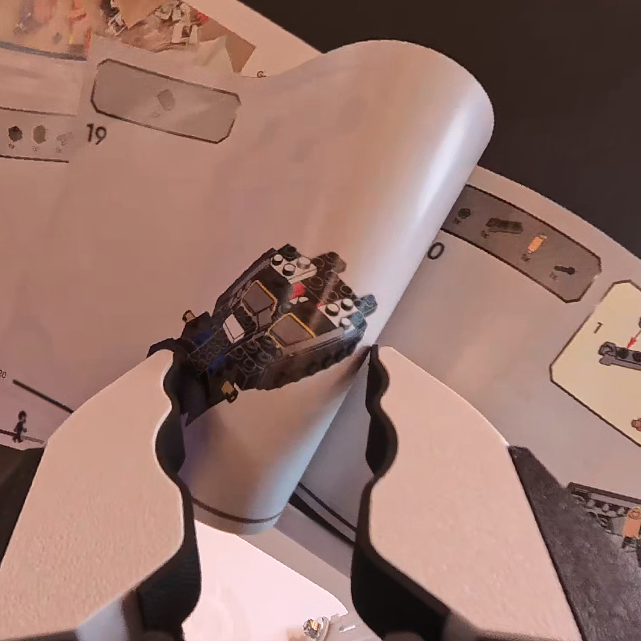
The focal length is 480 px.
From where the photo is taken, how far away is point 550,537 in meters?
0.074

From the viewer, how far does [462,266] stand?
0.547ft

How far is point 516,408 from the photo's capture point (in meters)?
0.162

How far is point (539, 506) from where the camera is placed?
0.079 metres

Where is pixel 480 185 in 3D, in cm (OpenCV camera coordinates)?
(5.0, -4.1, 17.1)

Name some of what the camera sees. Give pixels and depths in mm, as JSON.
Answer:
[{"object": "curled instruction booklet", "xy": [138, 212], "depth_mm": 158}]

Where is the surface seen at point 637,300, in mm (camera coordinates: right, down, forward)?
(99, -4, 166)

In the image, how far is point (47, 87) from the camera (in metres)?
0.177

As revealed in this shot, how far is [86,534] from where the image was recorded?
0.067 metres

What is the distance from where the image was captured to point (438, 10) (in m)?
0.177

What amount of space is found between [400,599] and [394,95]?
126mm

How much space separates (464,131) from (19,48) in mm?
162

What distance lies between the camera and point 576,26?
17.8 centimetres
